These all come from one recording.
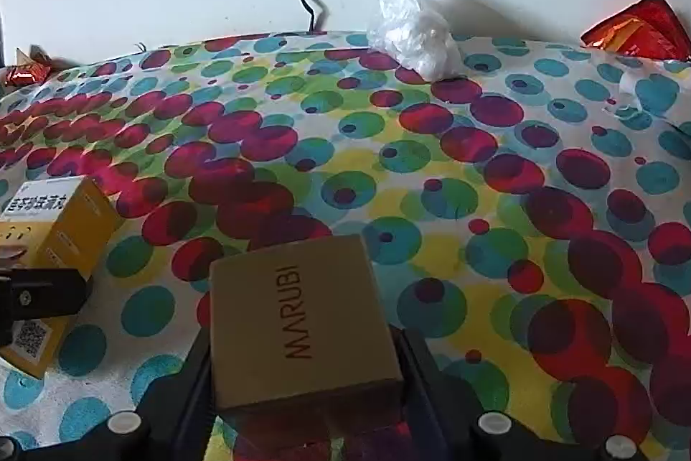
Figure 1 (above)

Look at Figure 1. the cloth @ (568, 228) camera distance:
6.1 in
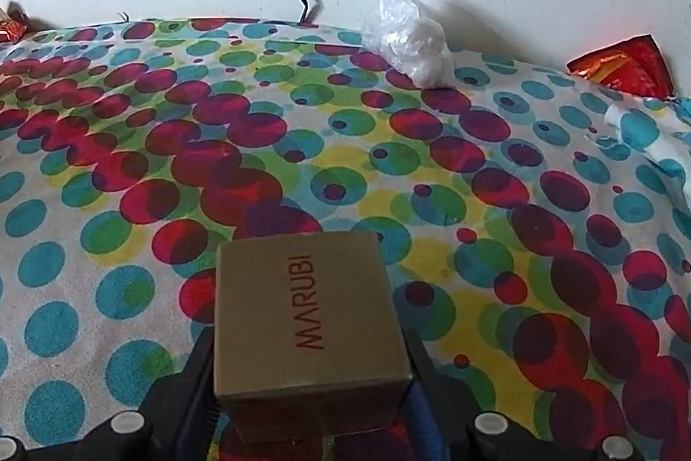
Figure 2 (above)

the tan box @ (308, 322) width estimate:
1.7 in
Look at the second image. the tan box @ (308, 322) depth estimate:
4.0 in
